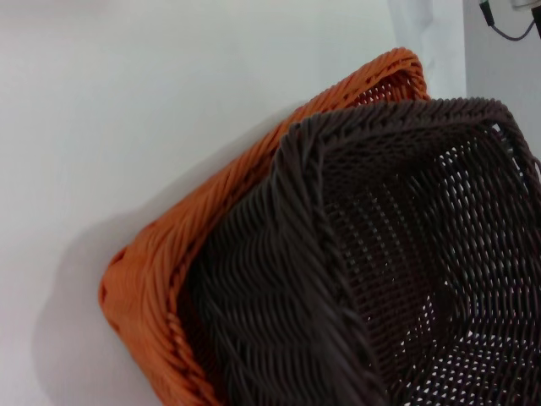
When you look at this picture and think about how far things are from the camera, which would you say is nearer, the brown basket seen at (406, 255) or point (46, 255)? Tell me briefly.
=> point (46, 255)
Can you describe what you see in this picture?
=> I see a dark brown woven basket resting in or on an orange woven basket, both on a white surface.
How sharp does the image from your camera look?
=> It looks a little soft and grainy rather than crisp.
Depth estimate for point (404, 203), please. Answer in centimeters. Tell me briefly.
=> Depth: 44 cm.
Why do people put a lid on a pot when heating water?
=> A lid keeps the heat in, so the water boils sooner.
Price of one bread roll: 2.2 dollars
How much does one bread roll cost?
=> One bread roll costs 2.2 dollars.
